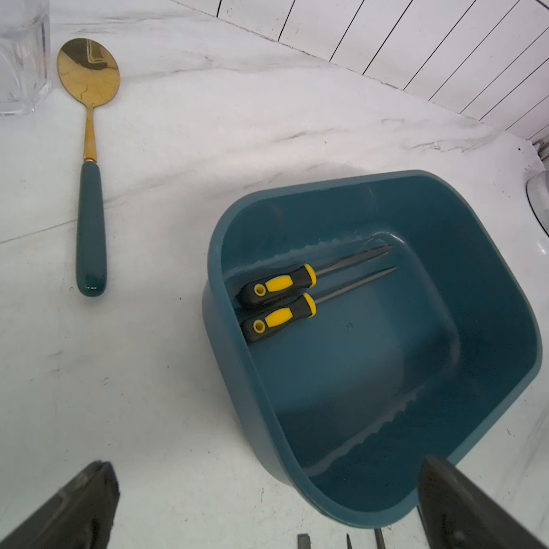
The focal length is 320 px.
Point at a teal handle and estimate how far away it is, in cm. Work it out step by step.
Pixel: (90, 226)
Opposite edges: (91, 161), (91, 296)
Size in the image = 296 − 161 = 135 px
Physical size ≈ 8.5 cm
Depth = focal length × physical size ÷ size in the image = 320 × 8.5 ÷ 135 = 20.1 cm
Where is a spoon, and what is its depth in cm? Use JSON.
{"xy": [90, 75], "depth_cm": 22.5}
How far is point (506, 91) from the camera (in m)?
0.508
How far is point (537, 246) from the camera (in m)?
0.443
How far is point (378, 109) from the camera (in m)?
0.404
